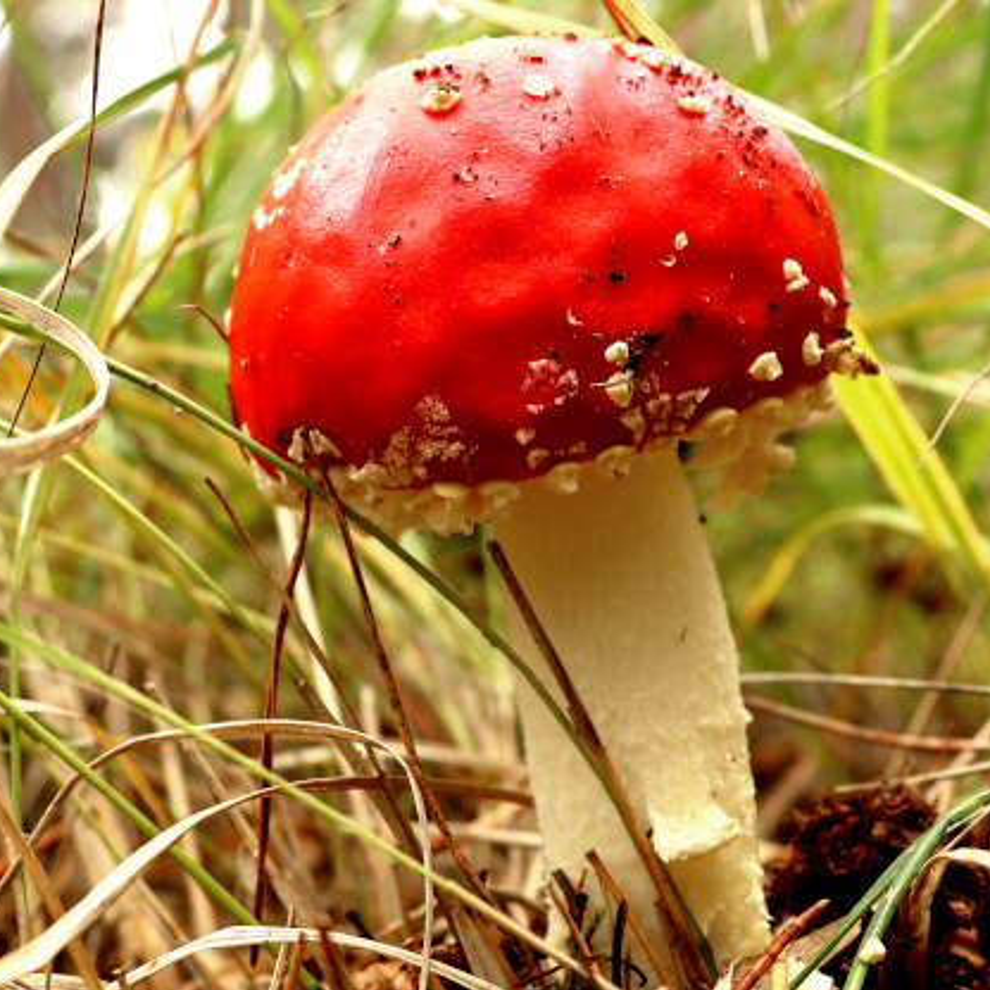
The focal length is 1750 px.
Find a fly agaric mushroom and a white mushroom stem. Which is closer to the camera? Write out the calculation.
Fly agaric mushroom: at (565, 386), depth ≈ 18.4 cm
White mushroom stem: at (641, 698), depth ≈ 21.4 cm
Compare the depths: 18.4 < 21.4
Answer: fly agaric mushroom
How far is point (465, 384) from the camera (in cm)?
18.6
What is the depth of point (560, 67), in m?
0.20
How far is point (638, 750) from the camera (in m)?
0.21
